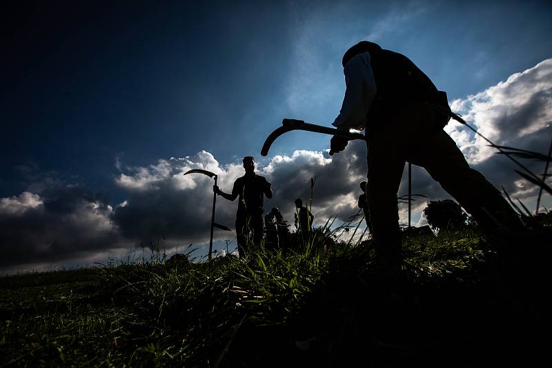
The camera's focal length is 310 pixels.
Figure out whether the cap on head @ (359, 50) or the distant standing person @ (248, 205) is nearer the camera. The closer one is the cap on head.
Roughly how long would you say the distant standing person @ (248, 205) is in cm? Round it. 142 centimetres, roughly.
